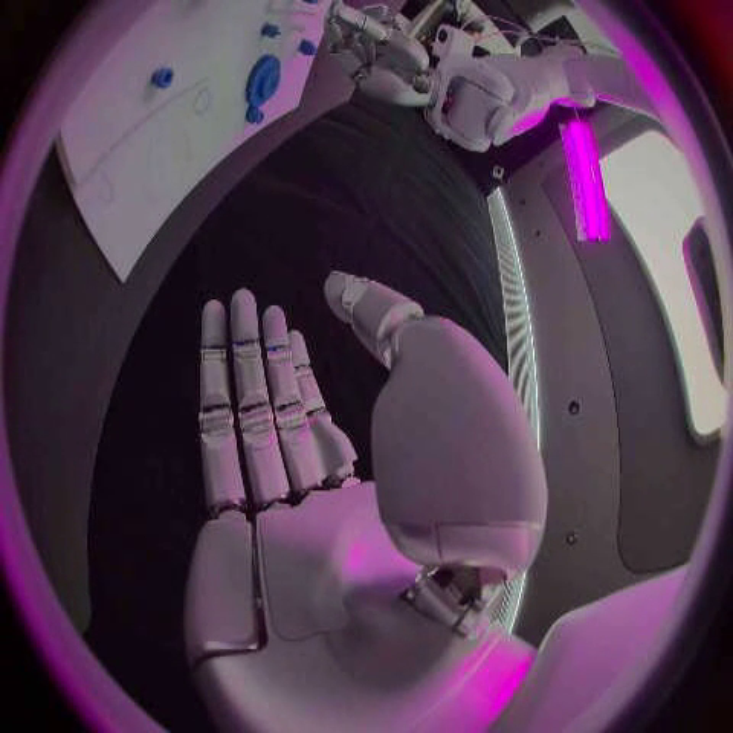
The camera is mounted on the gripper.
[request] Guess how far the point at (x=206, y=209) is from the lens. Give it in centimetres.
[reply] 22.1 cm
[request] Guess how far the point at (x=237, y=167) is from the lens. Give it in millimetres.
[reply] 233 mm
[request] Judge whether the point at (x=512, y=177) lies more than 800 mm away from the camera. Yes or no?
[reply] Yes
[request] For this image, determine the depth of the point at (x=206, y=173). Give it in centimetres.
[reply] 17.5 cm
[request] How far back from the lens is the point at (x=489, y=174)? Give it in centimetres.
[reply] 205.7 cm
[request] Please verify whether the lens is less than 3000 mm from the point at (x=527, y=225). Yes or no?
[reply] Yes
